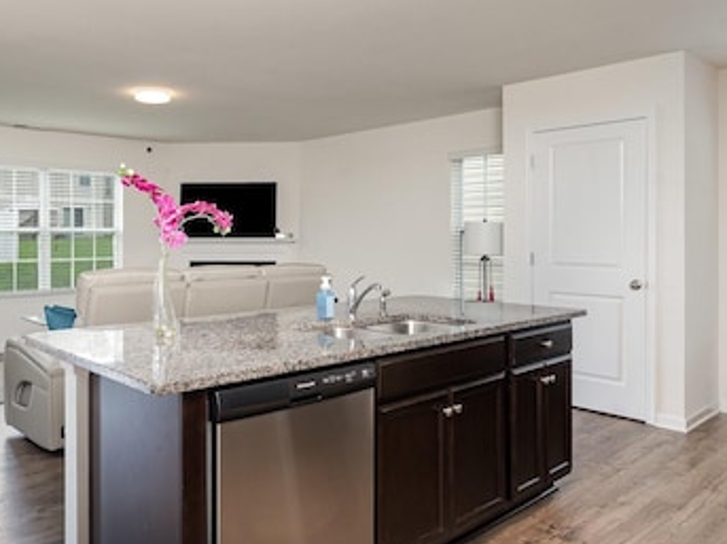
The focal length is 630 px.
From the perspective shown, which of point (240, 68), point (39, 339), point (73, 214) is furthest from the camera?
point (73, 214)

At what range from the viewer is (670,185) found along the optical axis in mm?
4411

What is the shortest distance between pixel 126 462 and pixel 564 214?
3.86 meters

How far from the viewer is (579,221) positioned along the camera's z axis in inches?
190

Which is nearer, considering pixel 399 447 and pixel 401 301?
pixel 399 447

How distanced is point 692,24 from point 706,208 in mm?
1467

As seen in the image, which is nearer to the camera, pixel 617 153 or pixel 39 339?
pixel 39 339

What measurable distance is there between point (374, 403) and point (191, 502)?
29.2 inches

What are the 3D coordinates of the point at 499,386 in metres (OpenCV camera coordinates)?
(0.58, 0.50, 2.86)

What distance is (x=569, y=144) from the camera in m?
4.84

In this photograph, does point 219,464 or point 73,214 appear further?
point 73,214

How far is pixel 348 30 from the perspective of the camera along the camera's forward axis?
3.72m

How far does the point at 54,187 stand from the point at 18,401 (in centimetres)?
395

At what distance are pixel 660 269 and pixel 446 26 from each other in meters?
2.23

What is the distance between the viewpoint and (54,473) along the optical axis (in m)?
3.40

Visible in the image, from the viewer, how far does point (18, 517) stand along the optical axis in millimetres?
2868

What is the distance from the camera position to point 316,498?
2.03 m

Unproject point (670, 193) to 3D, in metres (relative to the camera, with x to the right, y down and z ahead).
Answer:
(2.04, -0.54, 4.42)

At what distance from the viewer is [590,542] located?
2.84m

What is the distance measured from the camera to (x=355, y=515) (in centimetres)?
216

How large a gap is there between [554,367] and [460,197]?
340 centimetres

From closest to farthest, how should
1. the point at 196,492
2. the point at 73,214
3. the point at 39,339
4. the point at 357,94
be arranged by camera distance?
the point at 196,492 → the point at 39,339 → the point at 357,94 → the point at 73,214

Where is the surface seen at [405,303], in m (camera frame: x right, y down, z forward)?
(0.23, 0.18, 3.65)
